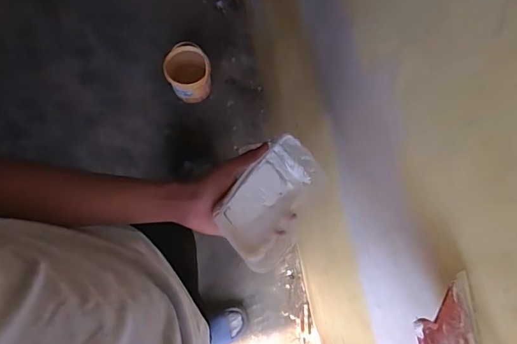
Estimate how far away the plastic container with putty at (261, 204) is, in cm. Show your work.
Opposite edges: (311, 154), (235, 251)
Physical size ≈ 16.9 cm
Size in the image = sqrt((311 - 235)^2 + (251 - 154)^2) = 123 px
Focal length ≈ 420 px
Distance = focal length * physical size / size in the image = 420 * 16.9 / 123 = 57.7 cm
